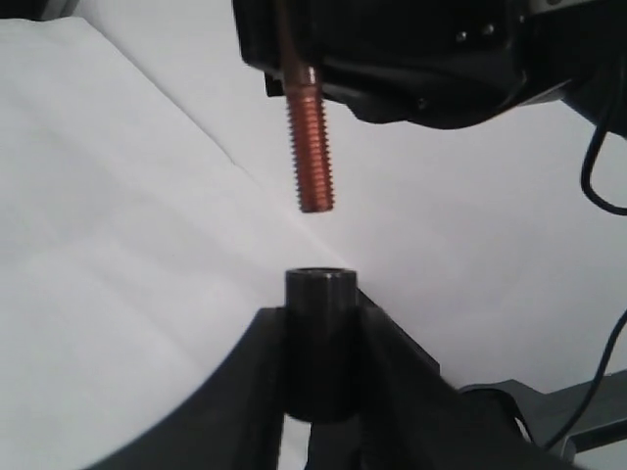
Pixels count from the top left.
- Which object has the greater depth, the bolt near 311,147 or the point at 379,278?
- The point at 379,278, I'd say.
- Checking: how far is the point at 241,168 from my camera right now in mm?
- Somewhere near 795 millimetres.
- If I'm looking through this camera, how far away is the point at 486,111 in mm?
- Estimated at 140 millimetres.
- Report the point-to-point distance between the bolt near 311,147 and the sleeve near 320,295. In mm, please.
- Looks like 34 millimetres.
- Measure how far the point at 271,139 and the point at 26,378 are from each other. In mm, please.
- Straight line: 495 millimetres.
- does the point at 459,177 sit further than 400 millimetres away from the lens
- Yes.
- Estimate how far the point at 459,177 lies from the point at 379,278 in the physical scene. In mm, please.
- roughly 211 millimetres
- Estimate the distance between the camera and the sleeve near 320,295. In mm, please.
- The depth is 109 millimetres.
